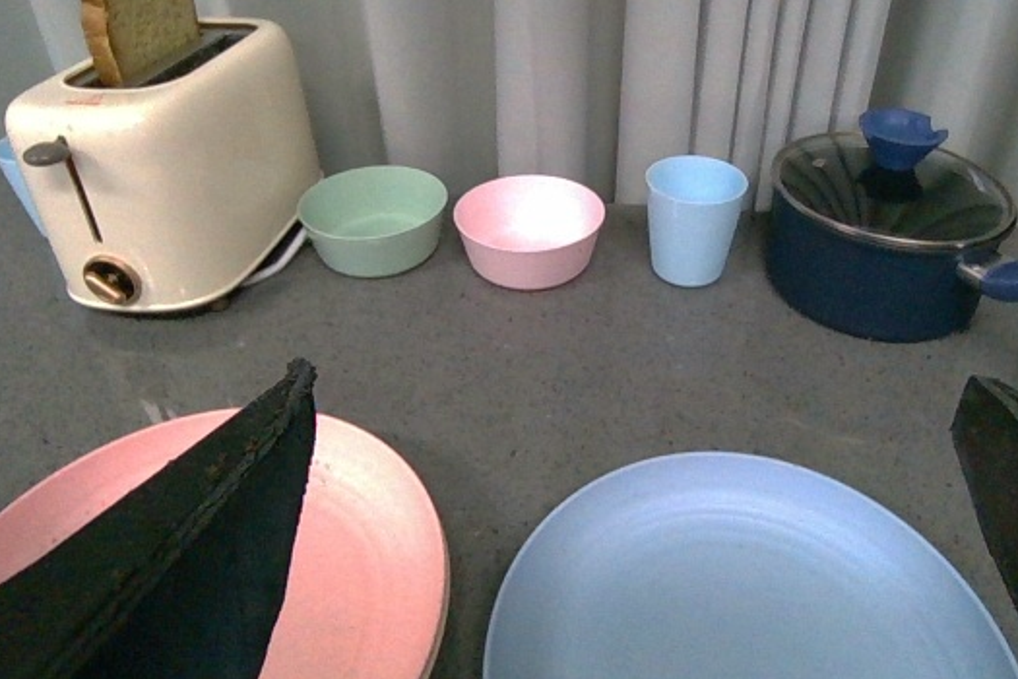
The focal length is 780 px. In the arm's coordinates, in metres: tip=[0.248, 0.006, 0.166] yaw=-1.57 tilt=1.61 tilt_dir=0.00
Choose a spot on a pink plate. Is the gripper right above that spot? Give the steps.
Pink plate: at (361, 526)
Going straight down, the gripper lands: below the picture
Error right in the picture ≈ -0.121 m
Error up in the picture ≈ 0.198 m
Picture right, in the arm's axes = (cos(yaw), sin(yaw)) = (cos(-1.57), sin(-1.57)) = (0.001, -1.000)
Picture up, in the arm's axes = (-sin(yaw), cos(yaw)) = (1.000, 0.001)
Move = error right × picture right + error up × picture up = -0.121 × (0.001, -1.000) + 0.198 × (1.000, 0.001) = (0.198, 0.121) m
Goal = tip + move = (0.248, 0.006) + (0.198, 0.121) = (0.446, 0.127) m
Distance to move = √(0.198² + 0.121²) = 0.232 m
Lined up (within 0.02 m)? 0.232 ≥ 0.02, so no
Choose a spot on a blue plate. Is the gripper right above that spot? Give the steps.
Blue plate: at (751, 586)
Going straight down, the gripper lands: below the picture
Error right in the picture ≈ 0.074 m
Error up in the picture ≈ 0.172 m
Picture right, in the arm's axes = (cos(yaw), sin(yaw)) = (cos(-1.57), sin(-1.57)) = (0.001, -1.000)
Picture up, in the arm's axes = (-sin(yaw), cos(yaw)) = (1.000, 0.001)
Move = error right × picture right + error up × picture up = 0.074 × (0.001, -1.000) + 0.172 × (1.000, 0.001) = (0.172, -0.074) m
Goal = tip + move = (0.248, 0.006) + (0.172, -0.074) = (0.420, -0.068) m
Distance to move = √(0.172² + (-0.074)²) = 0.187 m
Lined up (within 0.02 m)? 0.187 ≥ 0.02, so no
